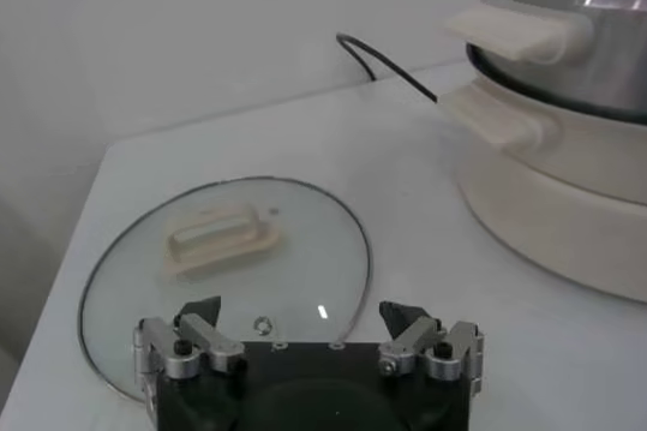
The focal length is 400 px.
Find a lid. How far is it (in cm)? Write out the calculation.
Pixel: (256, 241)
Edge pixels: (78, 319), (365, 236)
Apparent size = sqrt((365 - 78)^2 + (319 - 236)^2) = 299 px
Physical size ≈ 28.3 cm
Distance = focal length * physical size / apparent size = 400 * 28.3 / 299 = 37.9 cm
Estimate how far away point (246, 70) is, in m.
0.623
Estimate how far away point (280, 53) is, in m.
0.616
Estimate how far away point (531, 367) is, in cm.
27.0
